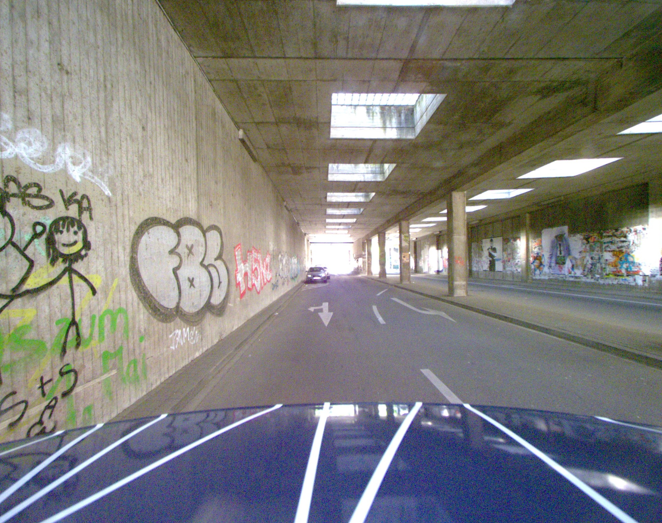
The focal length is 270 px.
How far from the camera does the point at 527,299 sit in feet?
36.8

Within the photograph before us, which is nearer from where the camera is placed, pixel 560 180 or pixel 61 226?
pixel 61 226

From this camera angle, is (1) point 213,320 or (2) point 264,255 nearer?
(1) point 213,320

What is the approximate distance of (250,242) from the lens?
25.7 ft

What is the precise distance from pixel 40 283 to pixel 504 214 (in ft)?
77.5

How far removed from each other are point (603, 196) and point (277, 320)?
16080 mm

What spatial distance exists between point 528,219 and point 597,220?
443cm

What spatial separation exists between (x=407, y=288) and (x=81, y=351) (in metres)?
14.9

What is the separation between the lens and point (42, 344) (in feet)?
6.55

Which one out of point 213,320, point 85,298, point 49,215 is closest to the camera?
point 49,215

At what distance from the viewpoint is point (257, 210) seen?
8.69m

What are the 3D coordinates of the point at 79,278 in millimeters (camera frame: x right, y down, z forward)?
(-2201, 154, 2331)

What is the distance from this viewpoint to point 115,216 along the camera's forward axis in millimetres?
2784

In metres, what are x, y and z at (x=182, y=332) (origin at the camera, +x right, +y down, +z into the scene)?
(-2.20, 1.05, 3.96)

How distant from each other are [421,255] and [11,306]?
38939 mm

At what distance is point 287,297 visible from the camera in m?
13.5

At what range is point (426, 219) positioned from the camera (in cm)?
2089

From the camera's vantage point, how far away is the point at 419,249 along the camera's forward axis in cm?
3878

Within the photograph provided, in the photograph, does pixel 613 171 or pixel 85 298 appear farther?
pixel 613 171

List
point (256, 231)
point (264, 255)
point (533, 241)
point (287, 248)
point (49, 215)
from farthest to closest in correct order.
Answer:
point (533, 241)
point (287, 248)
point (264, 255)
point (256, 231)
point (49, 215)

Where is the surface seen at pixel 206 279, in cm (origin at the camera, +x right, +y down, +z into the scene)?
(-223, 32, 481)

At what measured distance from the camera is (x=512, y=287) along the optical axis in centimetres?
1628

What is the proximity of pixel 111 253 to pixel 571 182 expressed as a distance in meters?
16.0
